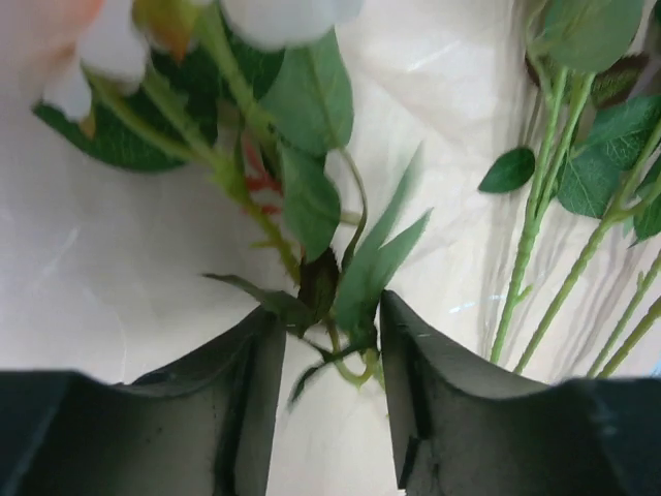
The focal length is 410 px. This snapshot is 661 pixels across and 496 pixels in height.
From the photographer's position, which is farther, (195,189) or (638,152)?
(638,152)

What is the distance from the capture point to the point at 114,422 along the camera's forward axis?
0.130 feet

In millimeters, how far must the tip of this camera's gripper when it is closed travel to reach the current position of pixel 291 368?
48

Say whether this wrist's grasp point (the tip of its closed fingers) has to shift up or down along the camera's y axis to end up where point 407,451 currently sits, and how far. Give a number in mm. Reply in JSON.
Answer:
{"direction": "down", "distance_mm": 25}

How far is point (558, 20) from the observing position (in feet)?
0.455

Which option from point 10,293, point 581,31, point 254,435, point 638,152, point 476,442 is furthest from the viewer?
point 638,152

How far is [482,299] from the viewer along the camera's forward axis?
0.223 metres

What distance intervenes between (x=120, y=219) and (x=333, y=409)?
13.7 cm

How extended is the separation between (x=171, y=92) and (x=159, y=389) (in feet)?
0.222

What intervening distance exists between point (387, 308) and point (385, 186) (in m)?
0.056

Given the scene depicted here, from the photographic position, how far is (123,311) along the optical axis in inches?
5.25

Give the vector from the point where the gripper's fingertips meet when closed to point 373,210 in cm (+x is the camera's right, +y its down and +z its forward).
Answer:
(1.7, -3.5, 1.4)

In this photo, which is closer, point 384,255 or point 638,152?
point 384,255

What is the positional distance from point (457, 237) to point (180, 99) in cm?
13.8

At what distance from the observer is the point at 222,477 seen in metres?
0.070

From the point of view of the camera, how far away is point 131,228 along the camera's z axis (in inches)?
4.87

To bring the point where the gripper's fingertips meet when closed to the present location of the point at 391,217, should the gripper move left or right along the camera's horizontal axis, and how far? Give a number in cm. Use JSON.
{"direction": "right", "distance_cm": 2.4}

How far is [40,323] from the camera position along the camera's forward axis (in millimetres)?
123

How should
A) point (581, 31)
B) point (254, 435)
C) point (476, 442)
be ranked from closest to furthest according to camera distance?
point (476, 442), point (254, 435), point (581, 31)

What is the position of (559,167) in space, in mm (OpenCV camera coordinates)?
(98, -36, 178)

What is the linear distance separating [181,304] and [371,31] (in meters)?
0.113

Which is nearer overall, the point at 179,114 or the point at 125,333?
the point at 179,114

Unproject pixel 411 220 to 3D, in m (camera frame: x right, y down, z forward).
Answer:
(0.032, -0.012, 0.174)

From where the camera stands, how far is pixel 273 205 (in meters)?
0.125

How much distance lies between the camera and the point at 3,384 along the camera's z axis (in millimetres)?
33

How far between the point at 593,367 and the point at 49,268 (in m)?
0.373

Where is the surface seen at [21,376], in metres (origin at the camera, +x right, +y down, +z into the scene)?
(-0.027, 0.011, 0.034)
